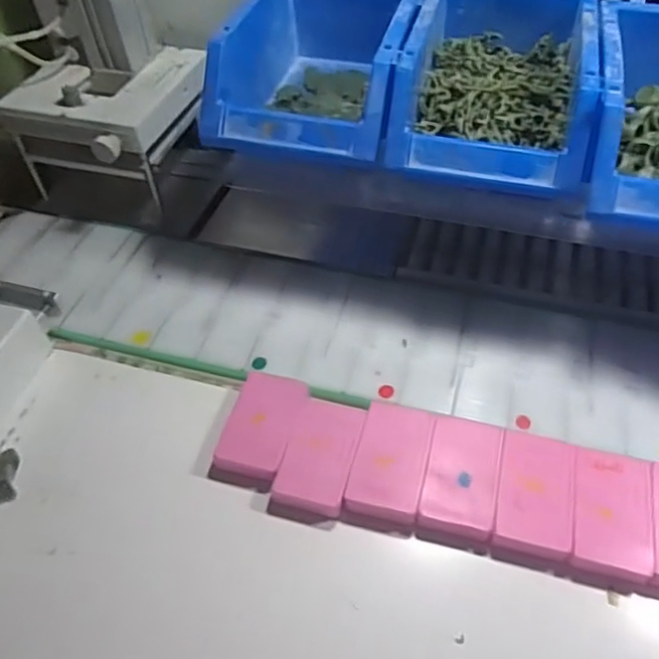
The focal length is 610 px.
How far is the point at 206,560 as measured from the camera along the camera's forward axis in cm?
44.1

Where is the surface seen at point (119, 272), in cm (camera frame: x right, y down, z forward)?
(-17.3, -4.9, 52.2)

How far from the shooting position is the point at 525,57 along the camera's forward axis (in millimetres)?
447

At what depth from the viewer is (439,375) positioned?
0.437 meters

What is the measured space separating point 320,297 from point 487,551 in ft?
0.736

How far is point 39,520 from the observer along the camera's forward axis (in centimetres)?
42.0

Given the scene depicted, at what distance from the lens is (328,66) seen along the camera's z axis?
50.8 cm

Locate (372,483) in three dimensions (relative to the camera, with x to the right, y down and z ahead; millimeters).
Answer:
(28, 94, 383)

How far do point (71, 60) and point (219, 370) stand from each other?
298 millimetres

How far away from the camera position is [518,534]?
0.359 metres

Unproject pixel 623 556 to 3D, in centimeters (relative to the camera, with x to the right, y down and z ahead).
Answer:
(16.7, 12.8, 34.5)

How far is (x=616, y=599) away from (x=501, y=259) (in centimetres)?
27.3

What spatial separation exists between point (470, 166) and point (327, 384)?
0.177 m

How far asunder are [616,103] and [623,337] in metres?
0.185

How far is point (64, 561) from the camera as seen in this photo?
422mm

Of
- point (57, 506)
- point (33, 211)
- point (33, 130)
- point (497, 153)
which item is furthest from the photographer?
point (33, 211)

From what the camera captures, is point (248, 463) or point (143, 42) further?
point (143, 42)

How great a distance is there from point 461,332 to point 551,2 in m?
0.254

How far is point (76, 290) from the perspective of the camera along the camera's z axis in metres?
0.511

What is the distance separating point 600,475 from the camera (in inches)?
14.60

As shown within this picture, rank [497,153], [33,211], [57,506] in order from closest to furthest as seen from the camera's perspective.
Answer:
1. [497,153]
2. [57,506]
3. [33,211]

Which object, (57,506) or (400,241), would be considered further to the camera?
(400,241)
